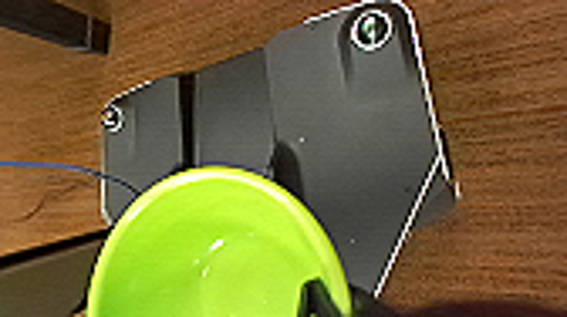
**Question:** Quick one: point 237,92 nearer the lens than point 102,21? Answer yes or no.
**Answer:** Yes

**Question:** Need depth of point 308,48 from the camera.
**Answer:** About 47.6cm

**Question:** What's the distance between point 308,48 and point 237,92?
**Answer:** About 17.2cm

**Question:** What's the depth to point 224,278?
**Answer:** About 17.4cm

